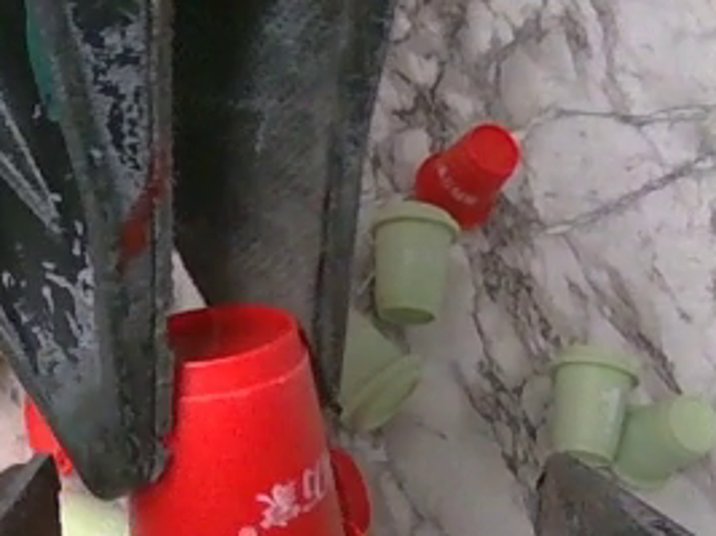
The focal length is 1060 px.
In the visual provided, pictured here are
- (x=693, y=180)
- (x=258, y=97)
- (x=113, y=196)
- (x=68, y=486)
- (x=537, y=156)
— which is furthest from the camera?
(x=693, y=180)

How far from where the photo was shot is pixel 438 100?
498mm

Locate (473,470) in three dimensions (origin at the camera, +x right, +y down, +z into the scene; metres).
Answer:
(0.045, 0.080, 0.412)

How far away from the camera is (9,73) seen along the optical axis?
0.12 metres

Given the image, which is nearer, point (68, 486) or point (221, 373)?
point (221, 373)

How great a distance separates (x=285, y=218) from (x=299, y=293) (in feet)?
0.03

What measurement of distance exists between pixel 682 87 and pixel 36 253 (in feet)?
1.67

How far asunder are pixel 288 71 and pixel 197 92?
0.02 metres

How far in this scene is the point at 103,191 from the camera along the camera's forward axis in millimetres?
111

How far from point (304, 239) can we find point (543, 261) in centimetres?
35.1

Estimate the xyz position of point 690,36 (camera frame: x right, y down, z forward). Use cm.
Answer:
(18.3, -12.7, 60.1)

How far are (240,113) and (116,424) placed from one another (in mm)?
44

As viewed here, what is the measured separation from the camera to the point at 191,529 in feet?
0.42

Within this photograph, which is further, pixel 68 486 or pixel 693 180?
pixel 693 180

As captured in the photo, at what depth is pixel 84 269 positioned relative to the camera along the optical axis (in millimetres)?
117

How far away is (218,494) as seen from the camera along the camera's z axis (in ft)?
0.42

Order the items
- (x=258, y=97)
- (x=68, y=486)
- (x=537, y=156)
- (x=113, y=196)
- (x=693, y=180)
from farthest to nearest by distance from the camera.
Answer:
(x=693, y=180) → (x=537, y=156) → (x=68, y=486) → (x=258, y=97) → (x=113, y=196)

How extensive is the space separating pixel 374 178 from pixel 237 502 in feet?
1.11

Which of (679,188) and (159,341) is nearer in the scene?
(159,341)

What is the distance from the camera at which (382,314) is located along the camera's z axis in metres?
0.42

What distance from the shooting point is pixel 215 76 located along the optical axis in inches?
5.49

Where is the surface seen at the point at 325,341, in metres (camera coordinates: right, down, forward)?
(-0.005, 0.010, 0.146)

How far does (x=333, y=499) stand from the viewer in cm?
14.3
